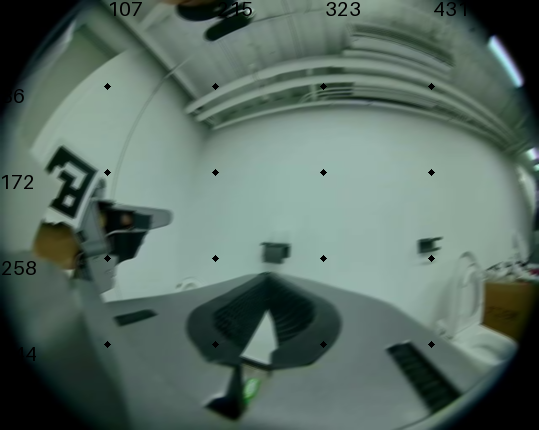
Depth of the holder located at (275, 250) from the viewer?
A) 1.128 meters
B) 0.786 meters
B)
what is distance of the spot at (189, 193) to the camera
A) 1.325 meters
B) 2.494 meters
A)
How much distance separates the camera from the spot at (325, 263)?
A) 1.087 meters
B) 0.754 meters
B)
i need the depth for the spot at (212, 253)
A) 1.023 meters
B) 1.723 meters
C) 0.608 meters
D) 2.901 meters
A)
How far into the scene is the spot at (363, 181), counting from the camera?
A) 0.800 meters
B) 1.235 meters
A)
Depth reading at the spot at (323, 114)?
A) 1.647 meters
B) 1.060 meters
B)
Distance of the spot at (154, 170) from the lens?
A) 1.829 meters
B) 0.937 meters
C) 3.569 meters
B)
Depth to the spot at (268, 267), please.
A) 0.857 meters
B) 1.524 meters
A)
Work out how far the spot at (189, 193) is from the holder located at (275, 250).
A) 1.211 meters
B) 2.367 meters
A)
